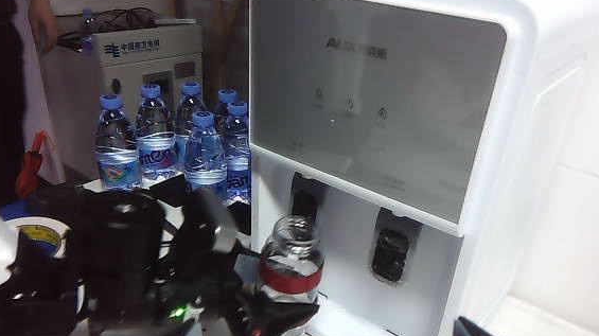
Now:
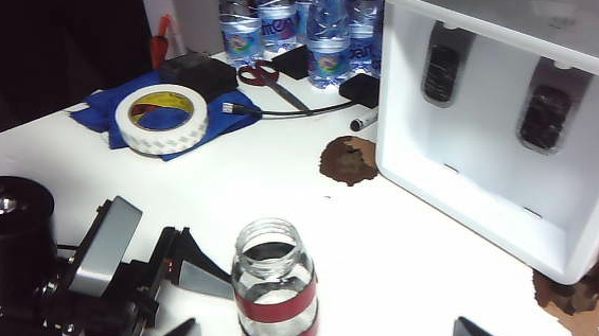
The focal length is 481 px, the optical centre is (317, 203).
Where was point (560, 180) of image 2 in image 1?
[411, 306]
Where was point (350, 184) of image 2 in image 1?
hidden
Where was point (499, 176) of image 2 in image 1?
[363, 301]
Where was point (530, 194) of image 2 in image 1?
[389, 318]
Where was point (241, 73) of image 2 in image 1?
hidden
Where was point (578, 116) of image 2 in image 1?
[416, 253]
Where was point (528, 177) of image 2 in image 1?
[386, 303]
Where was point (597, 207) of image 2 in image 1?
[440, 331]
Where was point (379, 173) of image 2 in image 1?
hidden
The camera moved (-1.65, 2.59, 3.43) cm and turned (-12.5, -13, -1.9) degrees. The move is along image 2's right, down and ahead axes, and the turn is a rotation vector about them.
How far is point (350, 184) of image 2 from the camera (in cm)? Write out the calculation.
In image 1: hidden, so can't triangulate
Depth ≈ 59.7 cm
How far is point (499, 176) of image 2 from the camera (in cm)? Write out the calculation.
In image 1: (363, 301)
Lens distortion: small
With the camera's turn undone = (363, 301) rotated by (12.5, 13, 1.9) degrees = (474, 200)
Shift in x = 474 − 499 = -25 px
Pixels from centre = 474 − 317 = 157 px
Depth = (focal length × move right − pixels from centre × move ahead) ÷ shift = (481 × (-1.65) − 157 × 3.43) ÷ (-25) = (-793.65 − 538.51) ÷ (-25) = -1332.16 ÷ (-25) = 53.3 cm
